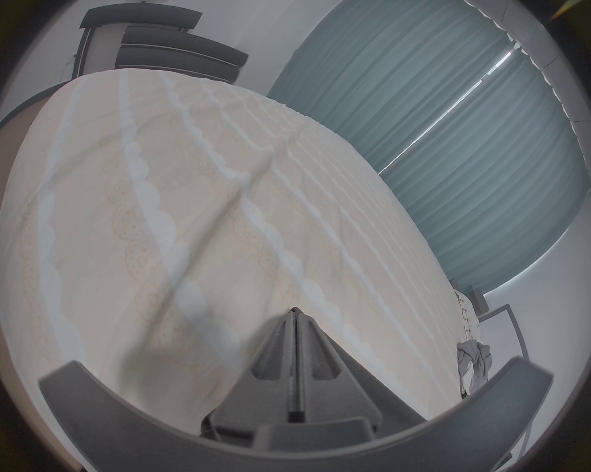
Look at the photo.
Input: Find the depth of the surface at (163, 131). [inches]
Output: Roughly 4.4 inches from the viewpoint.
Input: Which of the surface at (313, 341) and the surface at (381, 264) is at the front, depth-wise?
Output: Pretty sure it's the surface at (313, 341).
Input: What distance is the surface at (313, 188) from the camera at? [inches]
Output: 8.7 inches.
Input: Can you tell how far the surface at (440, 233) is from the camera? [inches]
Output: Its depth is about 44.6 inches.
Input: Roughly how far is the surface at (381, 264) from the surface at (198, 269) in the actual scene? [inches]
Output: Around 9.7 inches.
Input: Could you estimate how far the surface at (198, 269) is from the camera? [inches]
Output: Somewhere near 3.2 inches.
